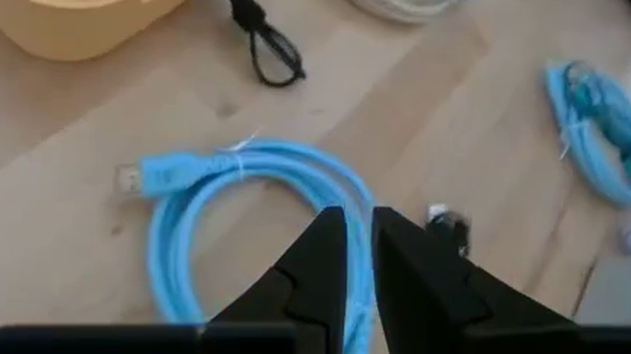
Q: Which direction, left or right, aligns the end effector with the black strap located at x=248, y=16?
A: Left.
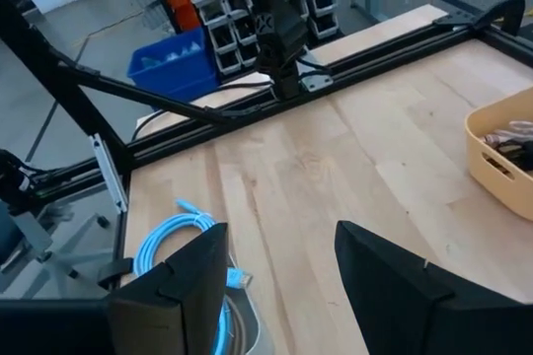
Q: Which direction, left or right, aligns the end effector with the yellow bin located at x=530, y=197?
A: Right.
